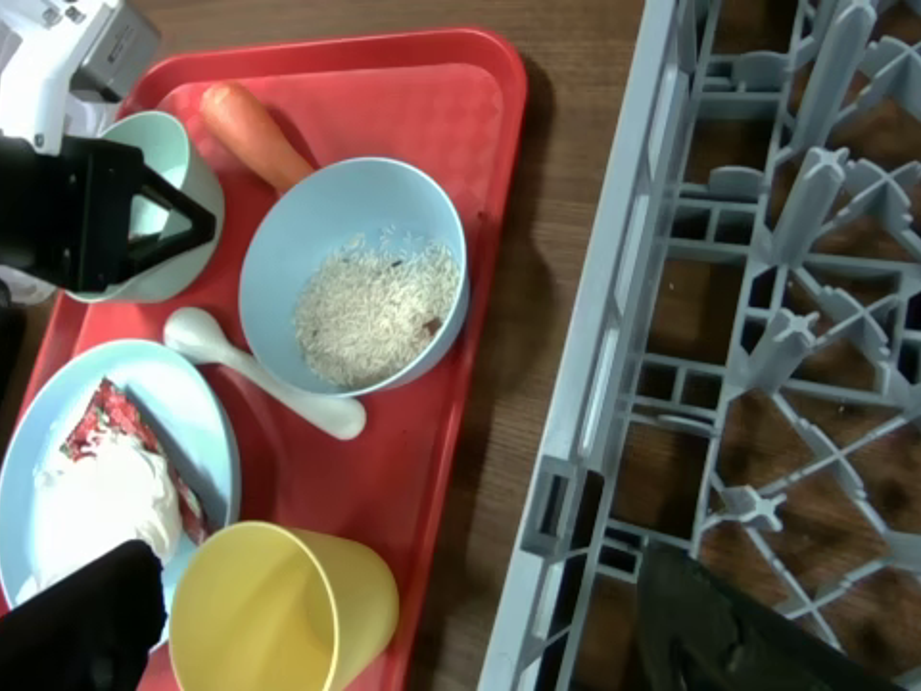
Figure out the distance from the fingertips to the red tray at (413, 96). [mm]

roughly 320 millimeters

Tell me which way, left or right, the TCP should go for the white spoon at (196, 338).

left

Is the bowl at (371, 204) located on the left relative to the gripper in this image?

yes

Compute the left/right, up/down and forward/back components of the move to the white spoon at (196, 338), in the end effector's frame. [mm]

120 millimeters left, 78 millimeters down, 263 millimeters forward

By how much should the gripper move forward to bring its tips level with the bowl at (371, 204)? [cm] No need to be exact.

roughly 26 centimeters

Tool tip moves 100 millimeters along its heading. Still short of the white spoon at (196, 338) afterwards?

yes

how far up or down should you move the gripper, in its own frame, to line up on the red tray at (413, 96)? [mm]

52 millimeters up

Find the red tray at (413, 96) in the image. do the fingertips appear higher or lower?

lower

